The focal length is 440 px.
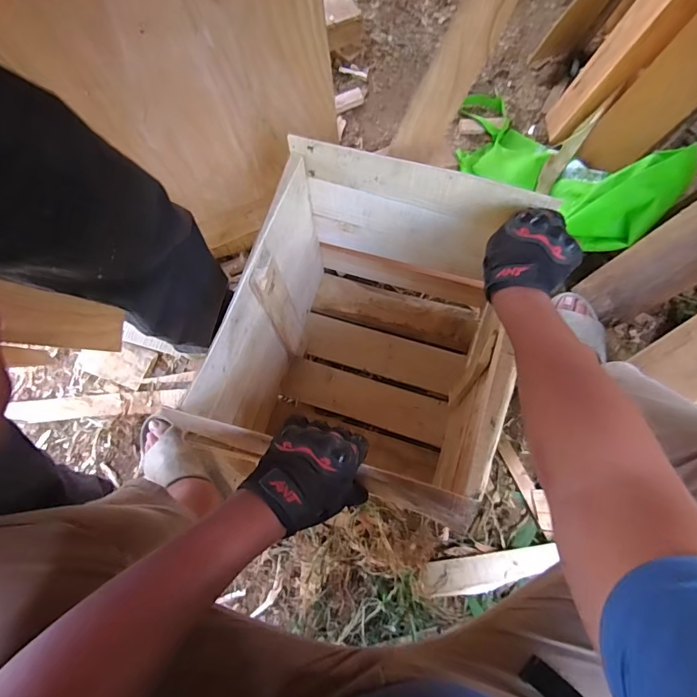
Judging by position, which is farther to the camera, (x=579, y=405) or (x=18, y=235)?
(x=18, y=235)

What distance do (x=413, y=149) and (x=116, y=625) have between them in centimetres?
64.8

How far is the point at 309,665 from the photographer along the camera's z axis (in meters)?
0.42

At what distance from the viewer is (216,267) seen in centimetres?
72.8

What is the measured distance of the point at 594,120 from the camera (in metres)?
0.96

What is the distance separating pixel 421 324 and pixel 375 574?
0.49 m

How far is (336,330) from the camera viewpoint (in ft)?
3.04

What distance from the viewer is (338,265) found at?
98.9cm

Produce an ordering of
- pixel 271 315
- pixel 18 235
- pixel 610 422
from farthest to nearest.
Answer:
pixel 271 315 > pixel 18 235 > pixel 610 422

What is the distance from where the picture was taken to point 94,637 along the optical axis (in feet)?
1.01

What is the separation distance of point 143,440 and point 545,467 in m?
0.76

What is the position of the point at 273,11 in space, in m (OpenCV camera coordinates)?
(-0.102, -0.456, 0.596)

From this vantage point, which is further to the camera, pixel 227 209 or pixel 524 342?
pixel 227 209

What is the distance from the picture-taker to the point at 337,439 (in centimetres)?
46.0

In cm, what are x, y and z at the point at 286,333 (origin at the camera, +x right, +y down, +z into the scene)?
(-10.9, -2.6, 77.6)

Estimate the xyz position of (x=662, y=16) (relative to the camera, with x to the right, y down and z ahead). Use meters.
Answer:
(0.573, -0.605, 0.804)

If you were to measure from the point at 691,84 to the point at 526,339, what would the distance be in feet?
2.42

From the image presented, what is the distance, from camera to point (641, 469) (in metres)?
0.32

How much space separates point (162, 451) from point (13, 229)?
0.52 meters

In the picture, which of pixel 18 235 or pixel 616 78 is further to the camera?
pixel 616 78

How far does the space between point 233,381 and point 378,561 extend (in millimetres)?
381

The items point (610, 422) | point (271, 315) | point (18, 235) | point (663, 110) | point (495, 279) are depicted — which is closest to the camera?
point (610, 422)

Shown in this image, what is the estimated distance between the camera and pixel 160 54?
585 mm
